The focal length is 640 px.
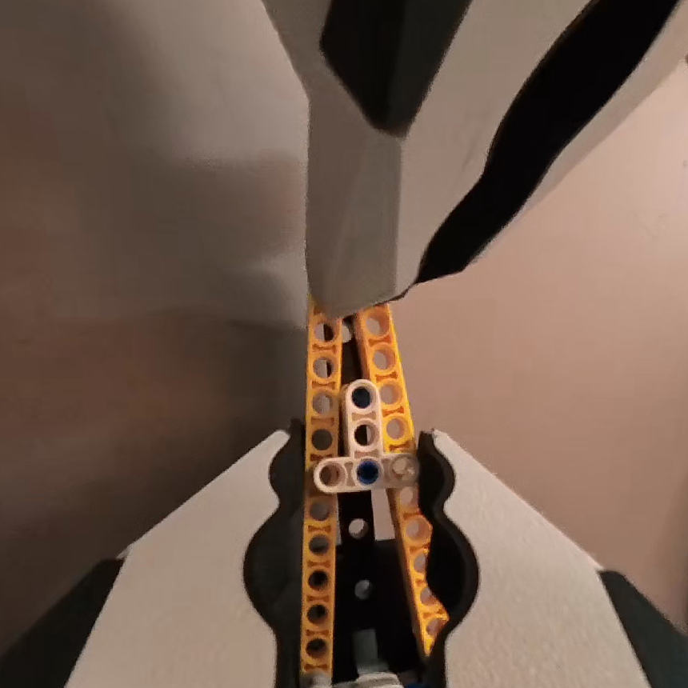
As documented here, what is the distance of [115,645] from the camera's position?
0.074 m

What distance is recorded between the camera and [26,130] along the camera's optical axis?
15.4cm

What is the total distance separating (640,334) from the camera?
219mm

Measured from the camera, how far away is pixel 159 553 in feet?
0.299

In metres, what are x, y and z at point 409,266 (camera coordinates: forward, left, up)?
(0.115, -0.011, 0.011)

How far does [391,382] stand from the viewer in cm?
14.7

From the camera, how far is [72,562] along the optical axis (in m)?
0.145

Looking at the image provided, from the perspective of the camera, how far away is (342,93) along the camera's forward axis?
0.086m

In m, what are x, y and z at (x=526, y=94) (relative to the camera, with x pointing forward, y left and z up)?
(0.115, -0.030, 0.037)

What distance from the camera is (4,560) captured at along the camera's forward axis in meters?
0.140

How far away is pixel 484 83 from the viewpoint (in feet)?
0.279
